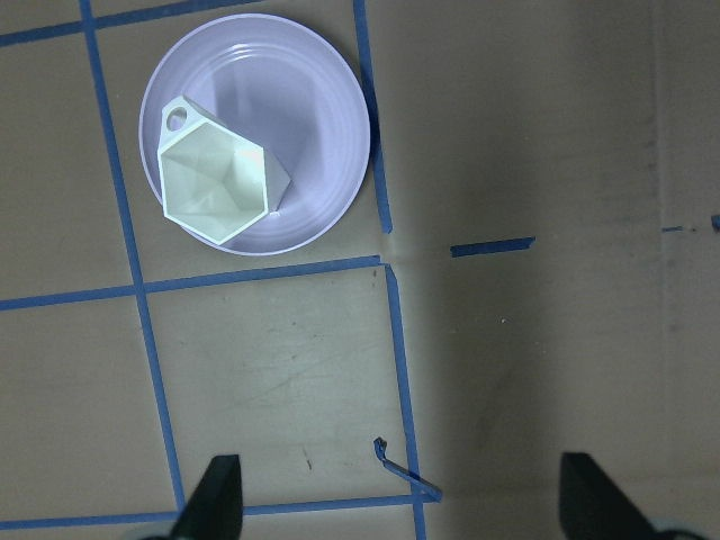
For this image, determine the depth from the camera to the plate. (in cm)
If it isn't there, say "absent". 45.1 cm
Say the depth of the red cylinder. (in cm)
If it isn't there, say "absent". absent
